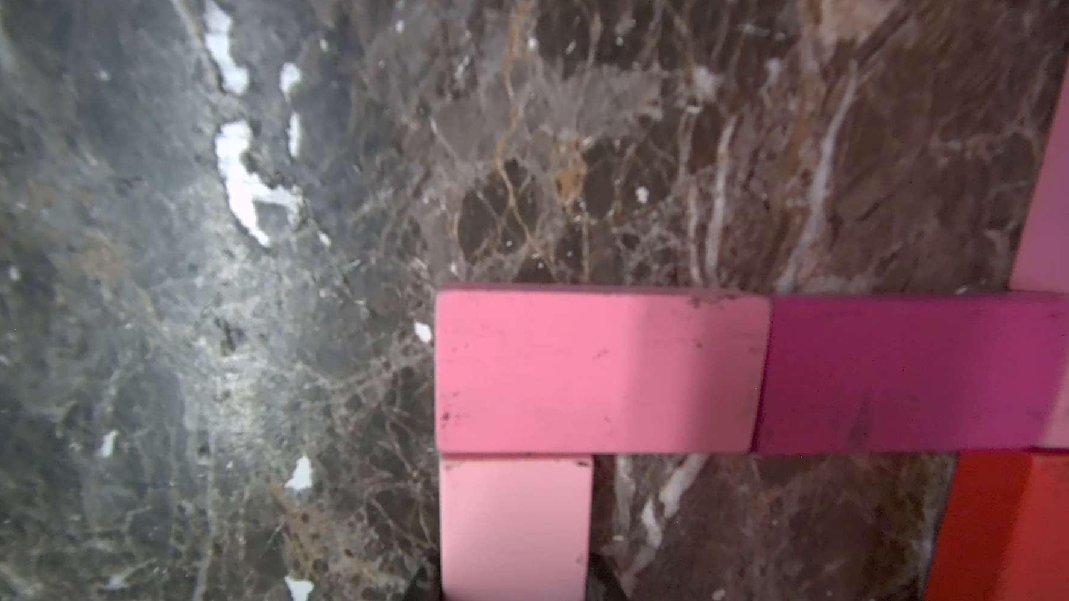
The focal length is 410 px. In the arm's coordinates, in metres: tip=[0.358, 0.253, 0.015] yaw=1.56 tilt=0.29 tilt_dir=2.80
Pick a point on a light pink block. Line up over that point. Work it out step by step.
Light pink block: at (516, 553)
Where the gripper would land: (512, 573)
Offset right in the image ≈ 0.000 m
Offset up in the image ≈ 0.014 m
Image right, in the arm's axes = (cos(yaw), sin(yaw)) = (cos(1.56), sin(1.56)) = (0.011, 1.000)
Image up, in the arm's axes = (-sin(yaw), cos(yaw)) = (-1.000, 0.011)
Move = offset right × image right + offset up × image up = 0.000 × (0.011, 1.000) + 0.014 × (-1.000, 0.011) = (-0.014, 0.000) m
Target = tip + move = (0.358, 0.253) + (-0.014, 0.000) = (0.344, 0.253) m
Distance to move = √((-0.014)² + 0.000²) = 0.014 m
Already lined up (within 0.02 m)? 0.014 < 0.02, so yes
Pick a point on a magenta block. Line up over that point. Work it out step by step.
Magenta block: at (914, 375)
Where the gripper would land: (512, 573)
Offset right in the image ≈ 0.074 m
Offset up in the image ≈ 0.048 m
Image right, in the arm's axes = (cos(yaw), sin(yaw)) = (cos(1.56), sin(1.56)) = (0.011, 1.000)
Image up, in the arm's axes = (-sin(yaw), cos(yaw)) = (-1.000, 0.011)
Move = offset right × image right + offset up × image up = 0.074 × (0.011, 1.000) + 0.048 × (-1.000, 0.011) = (-0.047, 0.075) m
Target = tip + move = (0.358, 0.253) + (-0.047, 0.075) = (0.311, 0.328) m
Distance to move = √((-0.047)² + 0.075²) = 0.089 m
Already lined up (within 0.02 m)? 0.089 ≥ 0.02, so no
